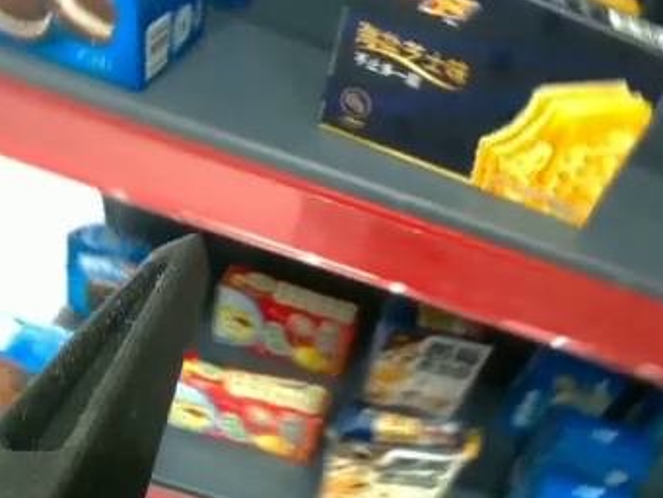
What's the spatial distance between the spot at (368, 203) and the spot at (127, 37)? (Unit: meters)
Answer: Roughly 0.098 metres.
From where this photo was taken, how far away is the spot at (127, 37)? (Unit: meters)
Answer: Roughly 0.226 metres.
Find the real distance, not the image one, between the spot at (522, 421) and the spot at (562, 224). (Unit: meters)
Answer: Roughly 0.472 metres.
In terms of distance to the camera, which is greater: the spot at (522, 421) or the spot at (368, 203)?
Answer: The spot at (522, 421).
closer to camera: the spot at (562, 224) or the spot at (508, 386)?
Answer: The spot at (562, 224).
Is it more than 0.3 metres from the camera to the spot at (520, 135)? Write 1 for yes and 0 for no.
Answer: 0
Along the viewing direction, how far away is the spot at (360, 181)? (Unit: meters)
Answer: Roughly 0.243 metres.
